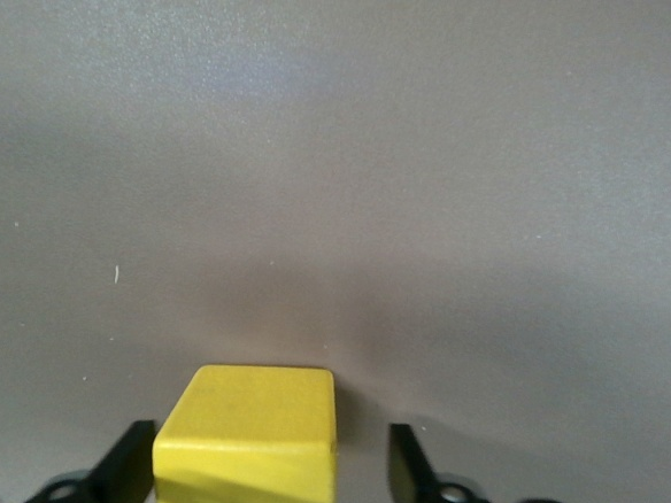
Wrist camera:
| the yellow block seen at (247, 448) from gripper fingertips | 4.6 cm |
